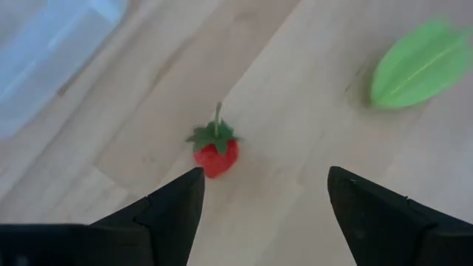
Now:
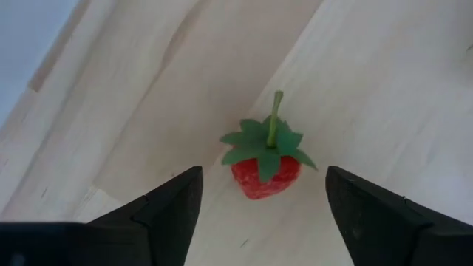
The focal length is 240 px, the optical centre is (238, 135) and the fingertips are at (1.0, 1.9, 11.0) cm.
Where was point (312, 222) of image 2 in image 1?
[251, 195]
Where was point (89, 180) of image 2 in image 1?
[90, 162]
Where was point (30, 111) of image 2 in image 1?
[54, 110]
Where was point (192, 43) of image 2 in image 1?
[173, 73]
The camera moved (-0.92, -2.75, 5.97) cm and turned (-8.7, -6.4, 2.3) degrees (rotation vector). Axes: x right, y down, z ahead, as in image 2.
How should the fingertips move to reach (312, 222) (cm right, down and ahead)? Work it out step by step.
Same point in image 1: (251, 195)
Lens distortion: small
With the camera's turn undone = (251, 195) rotated by (8.7, 6.4, -2.3) degrees = (279, 157)
Disparity in y = 157 - 222 = -65 px
Pixels from centre = 157 - 135 = 22 px
Depth = (focal length * move down - pixels from centre * move ahead) / disparity = (240 * (-2.75) - 22 * 5.97) / (-65) = (-660 - 131.34) / (-65) = -791.34 / (-65) = 12.2 cm
Right of the camera = (x - centre x) * depth / focal length = (312 - 238) * 12.2 / 240 = 3.8 cm
Down from the camera = (y - centre y) * depth / focal length = (222 - 135) * 12.2 / 240 = 4.4 cm
Offset = (right, down, depth) - fingertips = (3.8, 4.4, 12.2) - (1.0, 1.9, 11.0) = (2.8, 2.5, 1.2) cm
Is that point where the fingertips would close? no
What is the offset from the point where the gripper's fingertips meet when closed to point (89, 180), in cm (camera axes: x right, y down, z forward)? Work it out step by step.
Same point in image 1: (90, 162)
Lens distortion: small
With the camera's turn undone = (90, 162) rotated by (8.7, 6.4, -2.3) degrees = (126, 130)
Disparity in y = 130 - 180 = -50 px
Pixels from centre = 130 - 135 = -5 px
Depth = (focal length * move down - pixels from centre * move ahead) / disparity = (240 * (-2.75) - (-5) * 5.97) / (-50) = (-660 - (-29.85)) / (-50) = -630.15 / (-50) = 12.6 cm
Right of the camera: about -8.0 cm
Down from the camera: about 2.4 cm
Offset = (right, down, depth) - fingertips = (-8.0, 2.4, 12.6) - (1.0, 1.9, 11.0) = (-9.0, 0.5, 1.6) cm
Is that point where the fingertips would close? no
